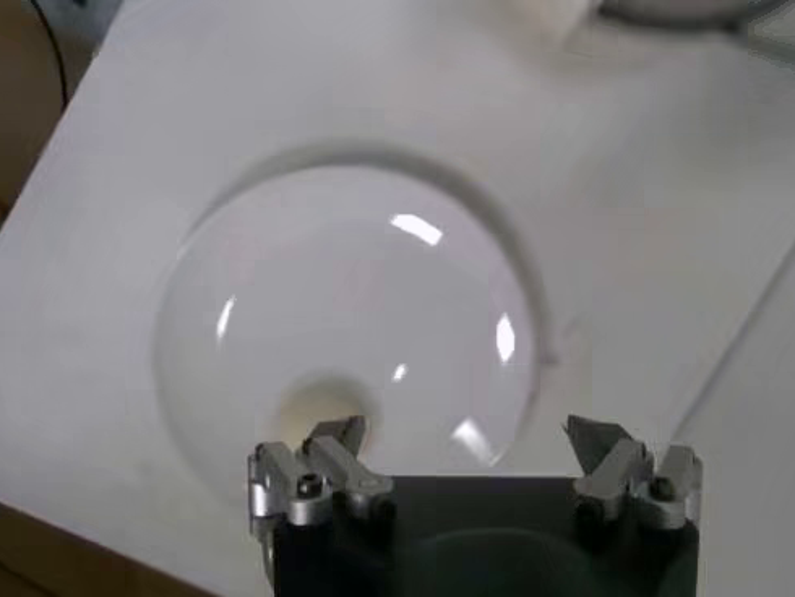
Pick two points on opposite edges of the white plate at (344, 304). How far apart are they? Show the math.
Real size ≈ 29.9 cm
Edge pixels: (154, 355), (525, 298)
Size in pixels = √((525 − 154)² + (355 − 298)²) = 375 px
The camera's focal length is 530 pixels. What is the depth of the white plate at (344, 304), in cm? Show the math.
Depth = focal length × real size ÷ size in pixels = 530 × 29.9 ÷ 375 = 42.3 cm
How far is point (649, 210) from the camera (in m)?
0.475
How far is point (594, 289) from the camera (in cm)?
48.0
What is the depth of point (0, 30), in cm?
96.3
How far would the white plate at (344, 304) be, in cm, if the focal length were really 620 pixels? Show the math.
Depth = focal length × real size ÷ size in pixels = 620 × 29.9 ÷ 375 = 49.4 cm
